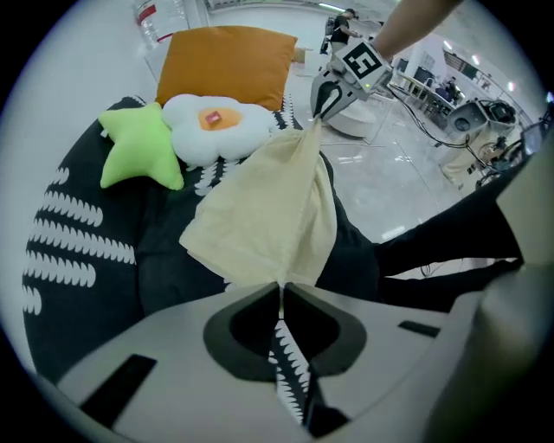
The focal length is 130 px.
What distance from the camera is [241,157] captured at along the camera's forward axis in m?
0.319

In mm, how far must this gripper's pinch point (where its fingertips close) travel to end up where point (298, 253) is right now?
119

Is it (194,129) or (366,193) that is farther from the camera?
(366,193)

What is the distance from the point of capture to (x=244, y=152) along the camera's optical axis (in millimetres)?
312

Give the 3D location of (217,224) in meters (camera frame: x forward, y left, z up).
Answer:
(0.213, 0.105, -0.006)

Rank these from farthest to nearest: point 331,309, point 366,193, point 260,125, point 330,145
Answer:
point 330,145
point 366,193
point 260,125
point 331,309

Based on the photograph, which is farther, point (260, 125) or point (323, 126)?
point (323, 126)

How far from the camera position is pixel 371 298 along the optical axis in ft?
0.679

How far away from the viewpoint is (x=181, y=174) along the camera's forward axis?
1.018 feet

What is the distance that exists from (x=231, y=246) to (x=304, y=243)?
0.128 m

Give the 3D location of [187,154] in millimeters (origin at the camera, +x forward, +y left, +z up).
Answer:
(280, 240, 175)

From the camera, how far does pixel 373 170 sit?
2.695 feet

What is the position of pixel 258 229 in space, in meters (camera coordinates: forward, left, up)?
(0.223, 0.035, -0.015)

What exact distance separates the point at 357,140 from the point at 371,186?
0.528 metres

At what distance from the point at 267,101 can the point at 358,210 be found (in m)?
0.713

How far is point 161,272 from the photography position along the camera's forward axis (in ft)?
0.735

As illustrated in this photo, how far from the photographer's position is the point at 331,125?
40.78 inches

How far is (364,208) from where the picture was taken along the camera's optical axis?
70.1 cm

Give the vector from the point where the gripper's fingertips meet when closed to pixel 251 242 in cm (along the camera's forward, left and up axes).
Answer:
(10.6, 5.4, 1.6)

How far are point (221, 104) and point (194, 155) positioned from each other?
214 millimetres

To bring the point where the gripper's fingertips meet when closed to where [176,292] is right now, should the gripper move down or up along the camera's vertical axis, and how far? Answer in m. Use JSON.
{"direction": "down", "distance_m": 0.097}

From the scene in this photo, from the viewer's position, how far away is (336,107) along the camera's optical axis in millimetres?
216

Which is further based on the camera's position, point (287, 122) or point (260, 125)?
point (287, 122)

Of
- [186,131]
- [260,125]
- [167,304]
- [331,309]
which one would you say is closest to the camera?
[331,309]

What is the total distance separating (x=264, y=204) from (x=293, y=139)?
20.5cm

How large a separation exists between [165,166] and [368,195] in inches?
39.17

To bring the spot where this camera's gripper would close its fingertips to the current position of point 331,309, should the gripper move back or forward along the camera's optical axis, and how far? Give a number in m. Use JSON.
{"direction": "back", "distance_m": 0.048}
